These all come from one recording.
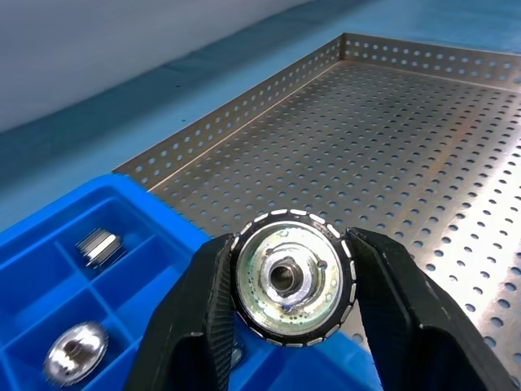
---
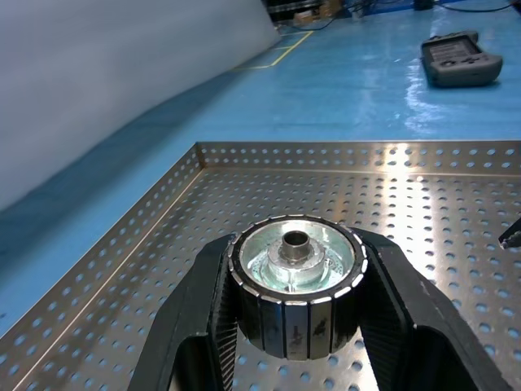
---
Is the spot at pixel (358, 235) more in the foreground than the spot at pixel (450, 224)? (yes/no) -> yes
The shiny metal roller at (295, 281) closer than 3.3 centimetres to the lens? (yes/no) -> no
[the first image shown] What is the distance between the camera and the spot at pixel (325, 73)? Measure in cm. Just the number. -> 47.0
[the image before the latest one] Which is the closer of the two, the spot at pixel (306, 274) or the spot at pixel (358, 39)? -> spot at pixel (306, 274)
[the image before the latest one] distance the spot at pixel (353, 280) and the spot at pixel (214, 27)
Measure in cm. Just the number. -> 62.4
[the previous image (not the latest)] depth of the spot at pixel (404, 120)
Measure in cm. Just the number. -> 35.7
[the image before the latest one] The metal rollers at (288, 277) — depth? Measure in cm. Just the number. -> 9.3
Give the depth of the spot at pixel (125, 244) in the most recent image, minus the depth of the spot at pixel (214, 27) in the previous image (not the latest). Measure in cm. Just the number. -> -27.2
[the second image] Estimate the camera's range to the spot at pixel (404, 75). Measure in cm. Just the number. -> 60.2
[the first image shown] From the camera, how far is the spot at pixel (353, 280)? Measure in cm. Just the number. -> 9.1
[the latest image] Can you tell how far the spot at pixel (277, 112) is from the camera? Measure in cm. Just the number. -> 57.4
